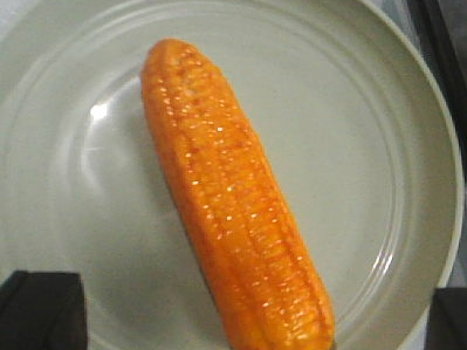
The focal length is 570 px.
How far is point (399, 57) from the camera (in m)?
0.252
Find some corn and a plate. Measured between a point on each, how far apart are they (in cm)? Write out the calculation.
Corn: pixel (266, 287), depth ≈ 19.2 cm
Plate: pixel (57, 187), depth ≈ 22.7 cm
Gap across the image ≈ 8.9 cm
Depth gap = 22.7 - 19.2 = 3.5 cm
Total distance = √(gap across the image² + depth gap²) = √(8.9² + 3.5²) = 9.6 cm
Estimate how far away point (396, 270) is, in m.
0.237
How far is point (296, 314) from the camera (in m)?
0.191
